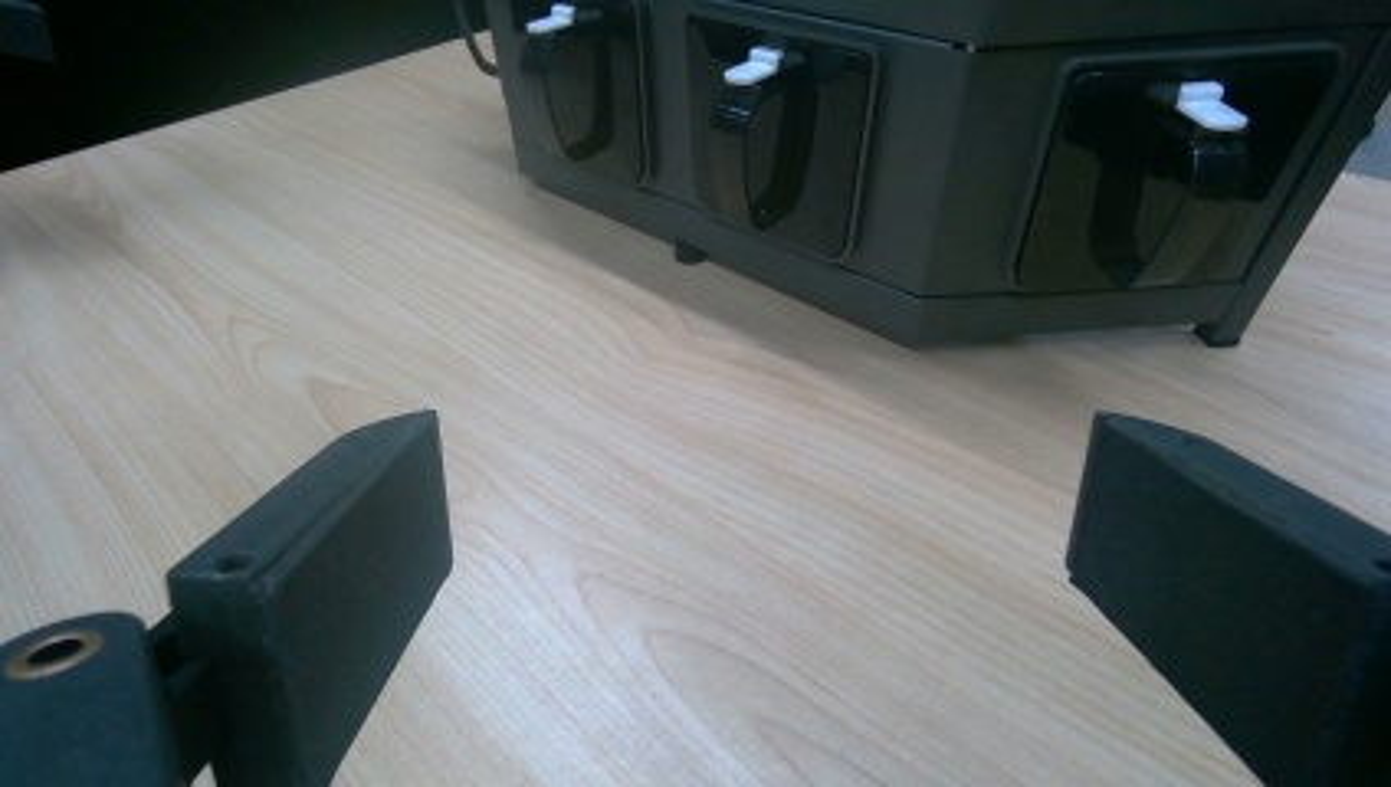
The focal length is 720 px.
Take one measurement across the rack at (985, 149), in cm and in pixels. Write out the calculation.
True size ≈ 39.2 cm
Opposite edges: (523, 173), (1340, 173)
Size in pixels = 1340 - 523 = 817 px
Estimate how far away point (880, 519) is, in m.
0.243
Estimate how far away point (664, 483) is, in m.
0.259
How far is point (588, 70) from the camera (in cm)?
33.1
